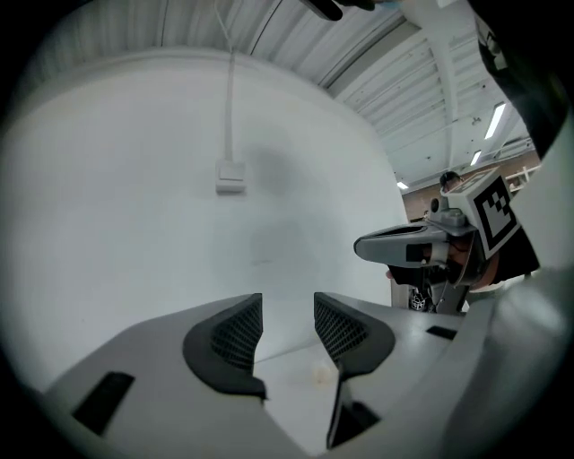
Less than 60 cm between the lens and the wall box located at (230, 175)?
Yes
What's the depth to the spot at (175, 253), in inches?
10.9 in
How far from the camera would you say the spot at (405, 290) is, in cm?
73.1 cm
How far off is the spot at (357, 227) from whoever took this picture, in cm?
67.8 cm
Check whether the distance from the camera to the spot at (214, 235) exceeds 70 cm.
No
